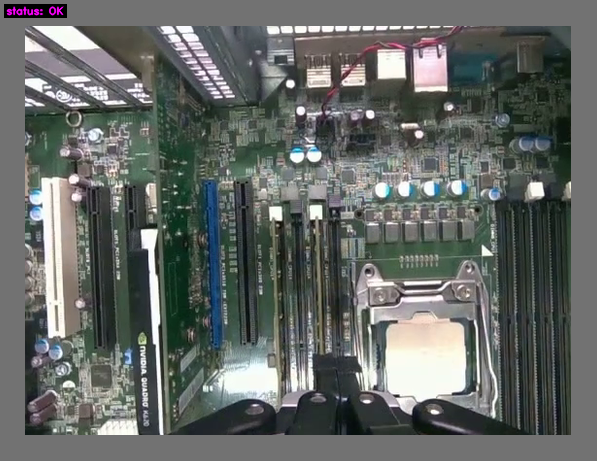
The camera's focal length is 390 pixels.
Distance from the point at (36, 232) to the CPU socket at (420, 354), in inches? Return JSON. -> {"value_in": 8.8}
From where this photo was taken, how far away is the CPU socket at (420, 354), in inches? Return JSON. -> {"value_in": 8.1}
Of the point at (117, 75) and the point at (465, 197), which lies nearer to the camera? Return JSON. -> {"value": "point at (117, 75)"}
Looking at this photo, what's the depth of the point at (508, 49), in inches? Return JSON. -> {"value_in": 7.5}
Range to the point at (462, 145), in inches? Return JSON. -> {"value_in": 8.3}
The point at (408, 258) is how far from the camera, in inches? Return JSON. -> {"value_in": 8.4}
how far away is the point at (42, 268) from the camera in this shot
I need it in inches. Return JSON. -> {"value_in": 8.7}
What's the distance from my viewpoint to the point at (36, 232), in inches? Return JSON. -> {"value_in": 8.6}
